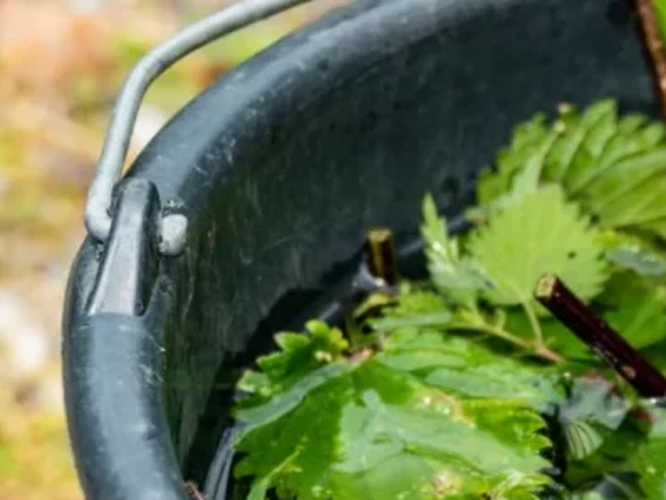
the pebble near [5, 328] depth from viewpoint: 0.827 m
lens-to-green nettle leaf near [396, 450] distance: 0.493 m
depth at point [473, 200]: 0.570 m
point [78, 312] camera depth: 0.432 m
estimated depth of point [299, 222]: 0.520 m
